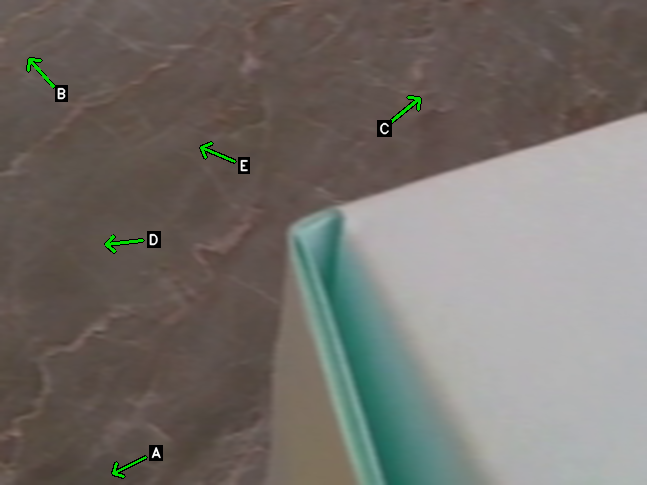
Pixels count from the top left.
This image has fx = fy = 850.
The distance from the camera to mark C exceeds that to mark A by 0.046 m.
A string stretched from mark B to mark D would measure 0.046 m.
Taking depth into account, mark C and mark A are 0.103 m apart.
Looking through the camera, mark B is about 0.181 m away.
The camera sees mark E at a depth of 0.178 m.
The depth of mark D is 0.165 m.
